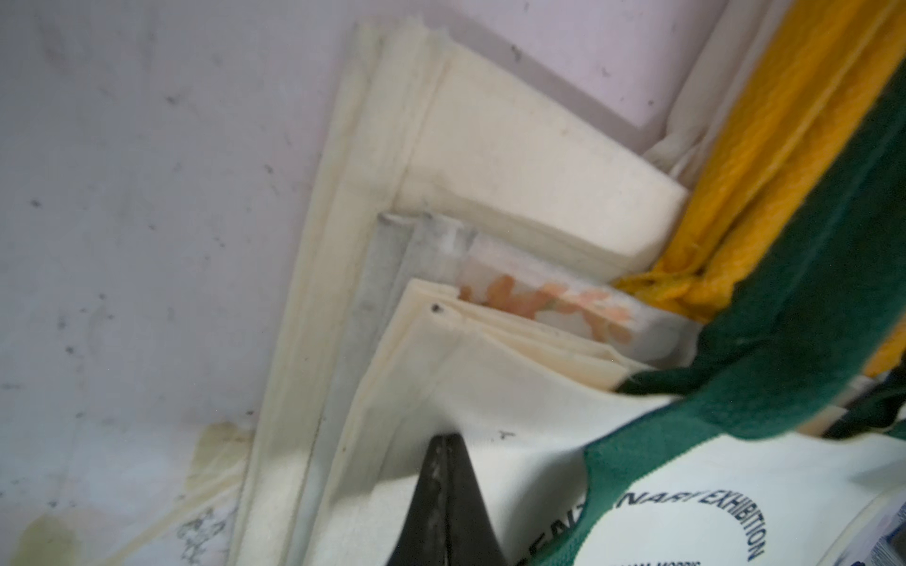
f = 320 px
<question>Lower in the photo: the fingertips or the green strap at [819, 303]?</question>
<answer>the fingertips</answer>
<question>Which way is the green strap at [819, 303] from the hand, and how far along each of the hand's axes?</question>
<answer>80 millimetres to the right, 52 millimetres up, 4 millimetres back</answer>
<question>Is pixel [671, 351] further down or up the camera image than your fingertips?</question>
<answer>up</answer>
